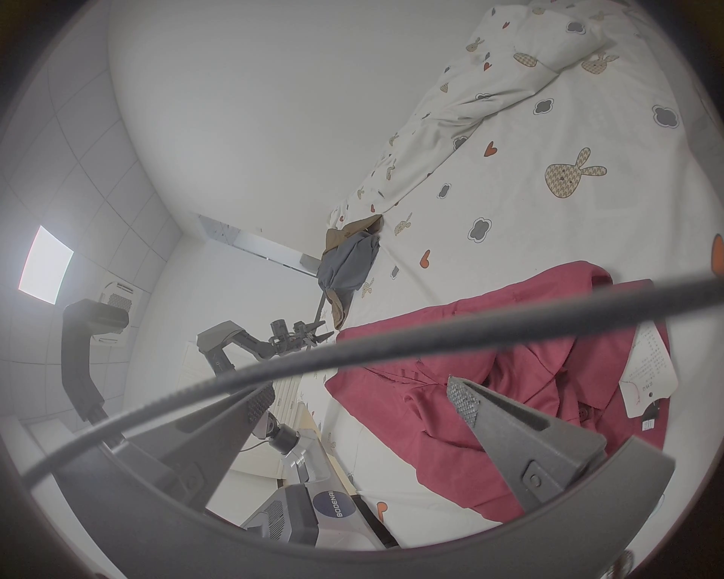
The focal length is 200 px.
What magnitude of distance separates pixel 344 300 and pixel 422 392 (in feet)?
2.01

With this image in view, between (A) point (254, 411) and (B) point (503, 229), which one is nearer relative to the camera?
(A) point (254, 411)

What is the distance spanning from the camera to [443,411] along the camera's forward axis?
0.18 m

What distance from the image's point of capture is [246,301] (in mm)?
2817

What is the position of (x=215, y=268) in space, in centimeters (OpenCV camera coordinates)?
(-238.7, -35.0, 274.6)

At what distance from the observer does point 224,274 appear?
2.79 metres

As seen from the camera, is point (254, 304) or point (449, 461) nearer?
point (449, 461)

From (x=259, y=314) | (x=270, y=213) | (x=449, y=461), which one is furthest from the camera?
(x=259, y=314)

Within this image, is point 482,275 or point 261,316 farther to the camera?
point 261,316

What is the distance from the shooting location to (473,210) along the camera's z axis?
30.8 cm

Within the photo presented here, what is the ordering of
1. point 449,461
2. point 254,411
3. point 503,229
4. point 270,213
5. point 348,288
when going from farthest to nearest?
1. point 270,213
2. point 348,288
3. point 503,229
4. point 449,461
5. point 254,411

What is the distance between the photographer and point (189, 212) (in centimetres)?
205.9

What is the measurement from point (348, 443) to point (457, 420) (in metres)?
0.37

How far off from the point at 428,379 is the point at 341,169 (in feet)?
4.46

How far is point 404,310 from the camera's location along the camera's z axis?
418 mm

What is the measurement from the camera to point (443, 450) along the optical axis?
0.488 feet

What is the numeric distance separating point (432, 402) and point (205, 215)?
9.958 feet

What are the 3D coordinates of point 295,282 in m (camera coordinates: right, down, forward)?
(-1.131, -0.121, 3.289)

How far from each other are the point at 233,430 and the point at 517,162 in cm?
43.5

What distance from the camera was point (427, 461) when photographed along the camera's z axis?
6.34 inches

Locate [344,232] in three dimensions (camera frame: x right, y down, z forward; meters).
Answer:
(-0.064, -0.230, 0.761)

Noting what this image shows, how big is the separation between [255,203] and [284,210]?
33.9 cm

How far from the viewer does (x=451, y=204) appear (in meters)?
0.38
